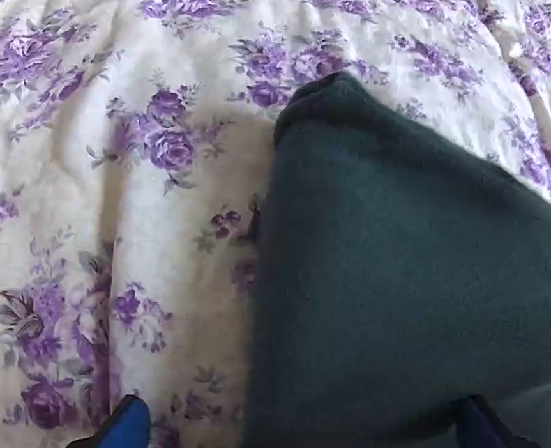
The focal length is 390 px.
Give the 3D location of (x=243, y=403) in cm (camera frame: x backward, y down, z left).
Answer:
(-11.4, 5.6, 1.1)

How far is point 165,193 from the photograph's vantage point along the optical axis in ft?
0.471

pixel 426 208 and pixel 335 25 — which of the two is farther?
pixel 335 25

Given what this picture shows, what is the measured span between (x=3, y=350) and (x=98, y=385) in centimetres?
3.8

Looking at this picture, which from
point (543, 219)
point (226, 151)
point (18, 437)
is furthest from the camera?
point (226, 151)

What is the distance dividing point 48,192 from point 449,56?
0.243m

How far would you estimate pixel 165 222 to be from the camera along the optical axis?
13.7cm

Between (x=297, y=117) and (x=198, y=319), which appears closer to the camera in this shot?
(x=198, y=319)

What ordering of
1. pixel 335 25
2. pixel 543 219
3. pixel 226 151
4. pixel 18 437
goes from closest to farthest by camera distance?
pixel 18 437, pixel 543 219, pixel 226 151, pixel 335 25

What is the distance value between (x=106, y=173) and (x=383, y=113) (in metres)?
0.106

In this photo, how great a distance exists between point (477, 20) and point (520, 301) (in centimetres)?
29.1

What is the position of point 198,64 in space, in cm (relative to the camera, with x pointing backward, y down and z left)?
(-17.8, -7.8, 3.8)

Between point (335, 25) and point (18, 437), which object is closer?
point (18, 437)

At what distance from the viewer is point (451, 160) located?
13.3 cm

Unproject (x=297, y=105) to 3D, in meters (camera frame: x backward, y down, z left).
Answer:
(-0.148, -0.046, -0.008)

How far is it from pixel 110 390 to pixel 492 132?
228 mm

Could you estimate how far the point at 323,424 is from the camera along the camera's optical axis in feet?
0.314

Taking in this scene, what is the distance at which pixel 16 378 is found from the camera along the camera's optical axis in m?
0.102

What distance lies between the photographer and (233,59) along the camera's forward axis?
0.184m

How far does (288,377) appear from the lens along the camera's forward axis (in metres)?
0.102

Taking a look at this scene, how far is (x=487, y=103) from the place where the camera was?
214mm

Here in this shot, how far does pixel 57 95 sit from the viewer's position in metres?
0.152

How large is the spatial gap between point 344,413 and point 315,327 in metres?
0.026
